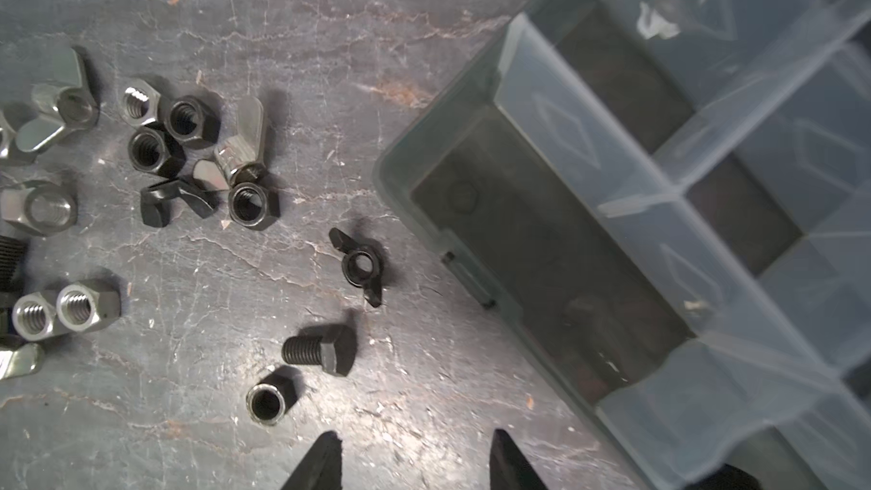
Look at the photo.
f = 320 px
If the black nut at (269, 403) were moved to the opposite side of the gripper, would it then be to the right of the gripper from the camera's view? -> Yes.
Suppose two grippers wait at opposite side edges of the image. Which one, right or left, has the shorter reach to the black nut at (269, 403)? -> Left.
